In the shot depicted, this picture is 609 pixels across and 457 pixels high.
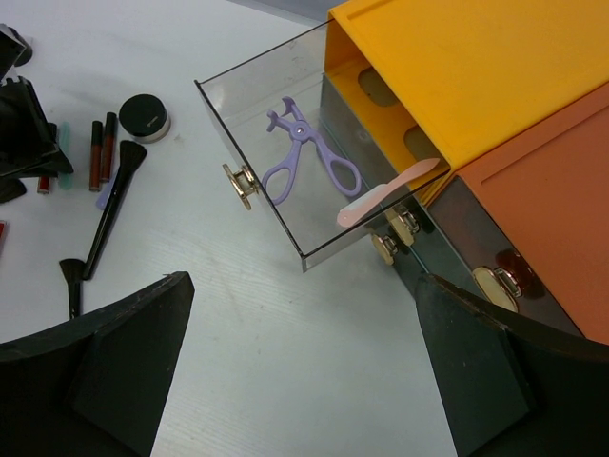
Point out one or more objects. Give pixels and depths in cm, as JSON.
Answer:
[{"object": "purple eyelash curler", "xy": [300, 131], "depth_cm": 32.0}, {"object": "pink spatula", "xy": [383, 193], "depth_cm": 31.3}]

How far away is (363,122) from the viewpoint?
340 mm

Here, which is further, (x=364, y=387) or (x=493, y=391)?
(x=364, y=387)

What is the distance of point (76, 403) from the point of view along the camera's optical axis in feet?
0.249

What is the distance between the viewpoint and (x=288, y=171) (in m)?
0.318

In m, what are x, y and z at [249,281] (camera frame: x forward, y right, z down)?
(0.460, -0.063, 0.066)

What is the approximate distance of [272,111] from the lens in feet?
1.074

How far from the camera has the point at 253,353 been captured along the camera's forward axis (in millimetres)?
434

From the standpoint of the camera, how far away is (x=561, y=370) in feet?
0.208

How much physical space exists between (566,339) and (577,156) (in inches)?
9.28

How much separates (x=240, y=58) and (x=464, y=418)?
0.570m

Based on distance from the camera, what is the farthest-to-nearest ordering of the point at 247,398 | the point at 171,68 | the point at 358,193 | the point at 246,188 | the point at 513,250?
the point at 171,68 → the point at 247,398 → the point at 358,193 → the point at 246,188 → the point at 513,250

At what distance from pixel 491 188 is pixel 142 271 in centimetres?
39.5

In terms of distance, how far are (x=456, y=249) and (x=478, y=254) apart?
0.084 feet

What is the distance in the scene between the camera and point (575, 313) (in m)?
0.225

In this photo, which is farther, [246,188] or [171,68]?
[171,68]

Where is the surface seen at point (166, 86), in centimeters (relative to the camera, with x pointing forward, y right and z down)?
(54.5, -19.6, -20.6)

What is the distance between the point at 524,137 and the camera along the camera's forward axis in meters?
0.260
